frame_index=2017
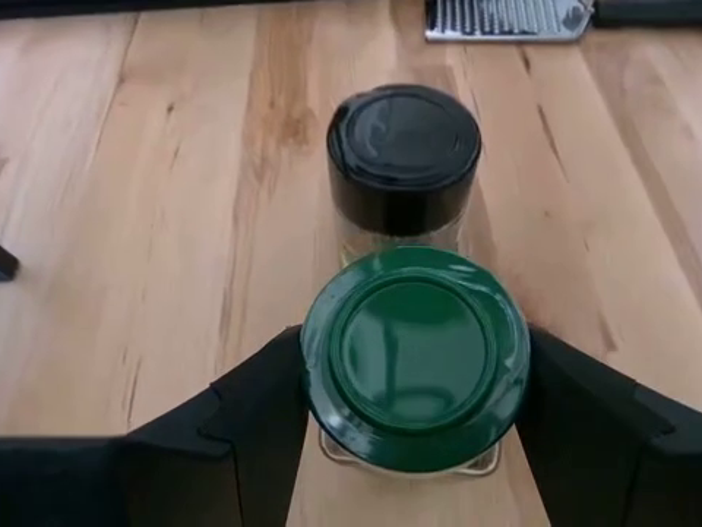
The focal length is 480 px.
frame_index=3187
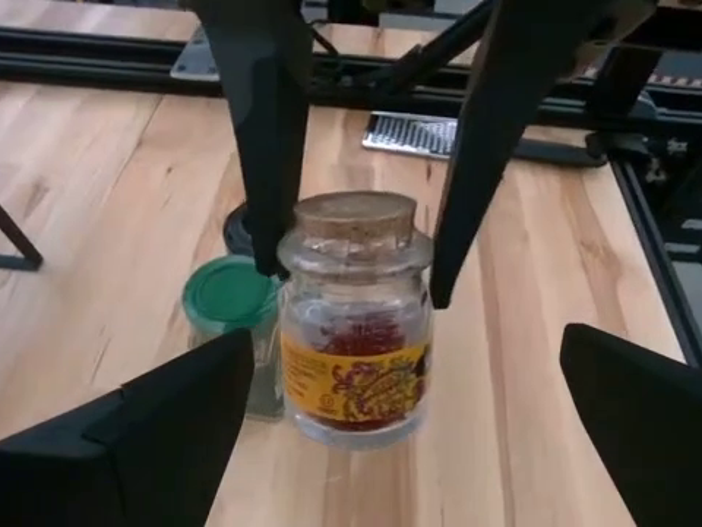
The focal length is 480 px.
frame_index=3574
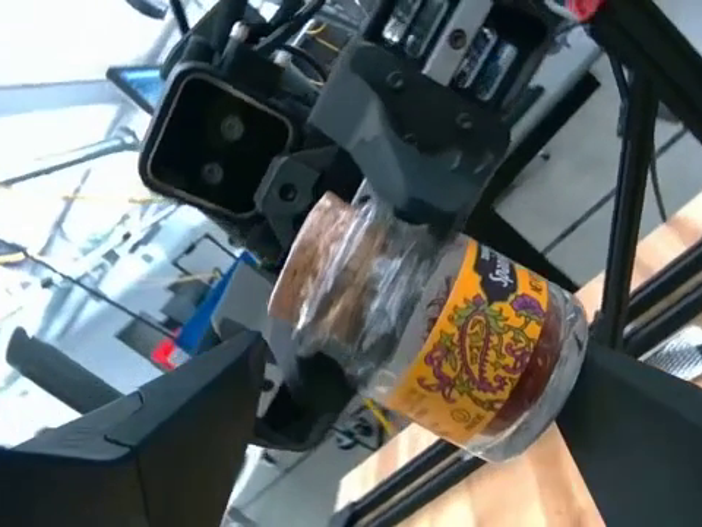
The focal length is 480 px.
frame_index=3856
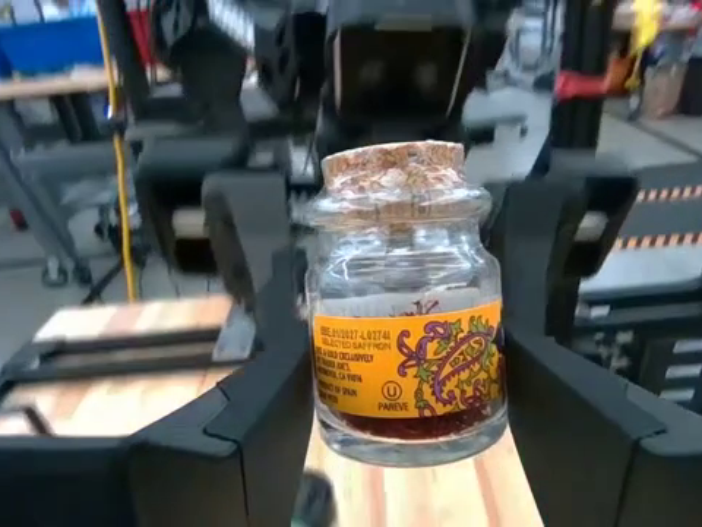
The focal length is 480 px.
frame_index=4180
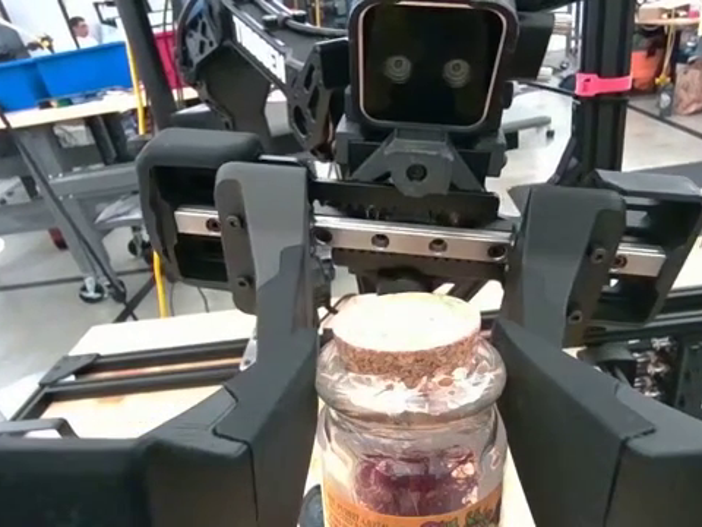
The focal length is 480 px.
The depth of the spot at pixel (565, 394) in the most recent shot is 7.0 centimetres.
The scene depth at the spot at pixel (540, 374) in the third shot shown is 8.6 centimetres.
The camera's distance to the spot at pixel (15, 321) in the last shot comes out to 264.1 centimetres.
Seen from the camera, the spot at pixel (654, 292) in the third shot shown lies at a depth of 53.9 centimetres.
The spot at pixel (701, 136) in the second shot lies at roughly 47.7 centimetres from the camera.
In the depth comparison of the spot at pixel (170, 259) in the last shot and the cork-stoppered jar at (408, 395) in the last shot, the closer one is the cork-stoppered jar at (408, 395) in the last shot.
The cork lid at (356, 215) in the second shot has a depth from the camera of 10.7 centimetres.
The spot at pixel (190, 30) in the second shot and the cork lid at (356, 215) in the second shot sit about 56.8 centimetres from each other.
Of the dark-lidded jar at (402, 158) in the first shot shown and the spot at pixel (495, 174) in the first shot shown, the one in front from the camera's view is the dark-lidded jar at (402, 158) in the first shot shown.
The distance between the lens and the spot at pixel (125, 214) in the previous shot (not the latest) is 104.5 centimetres.
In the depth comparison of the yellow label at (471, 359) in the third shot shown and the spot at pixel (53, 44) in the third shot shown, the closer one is the yellow label at (471, 359) in the third shot shown.
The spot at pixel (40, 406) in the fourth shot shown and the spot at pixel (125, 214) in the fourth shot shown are 53.4 centimetres apart.
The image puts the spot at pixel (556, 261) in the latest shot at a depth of 13.3 centimetres.
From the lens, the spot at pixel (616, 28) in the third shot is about 38.9 centimetres away.
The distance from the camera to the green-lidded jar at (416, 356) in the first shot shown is 8.6 centimetres.
